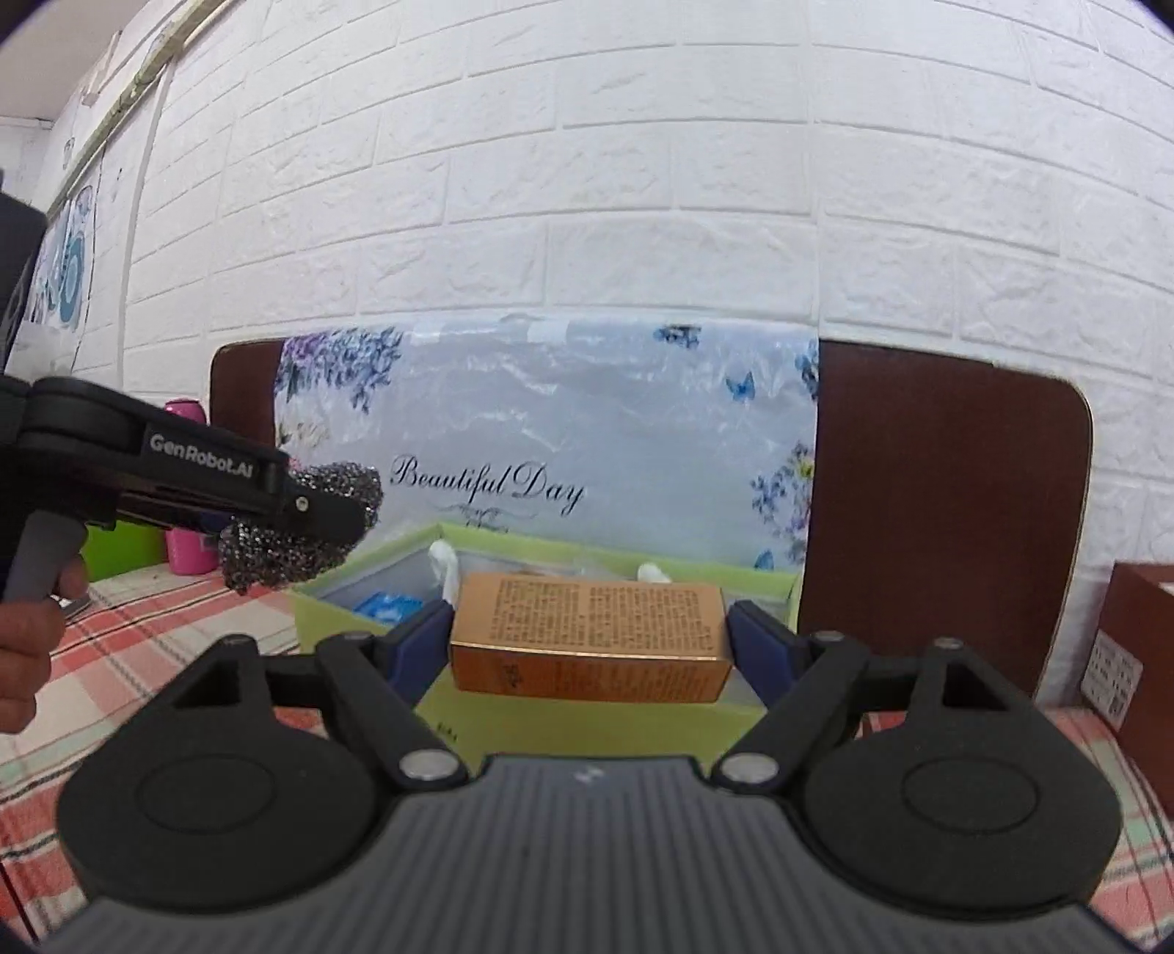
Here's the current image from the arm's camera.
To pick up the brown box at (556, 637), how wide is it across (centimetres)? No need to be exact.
3 centimetres
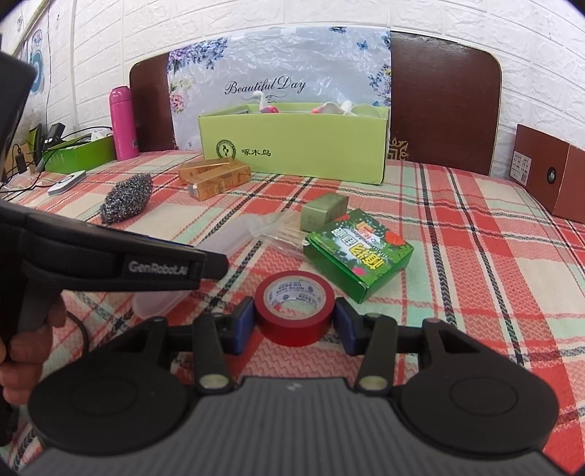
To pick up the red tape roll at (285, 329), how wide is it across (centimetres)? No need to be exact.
4 centimetres
